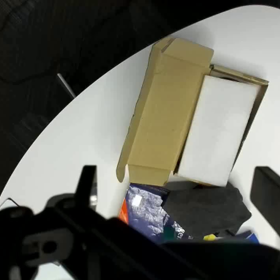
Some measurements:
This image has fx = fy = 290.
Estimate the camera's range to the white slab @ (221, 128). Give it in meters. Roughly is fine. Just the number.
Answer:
0.62
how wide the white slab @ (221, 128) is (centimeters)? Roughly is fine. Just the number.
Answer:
11
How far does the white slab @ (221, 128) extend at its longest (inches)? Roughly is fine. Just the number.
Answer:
9
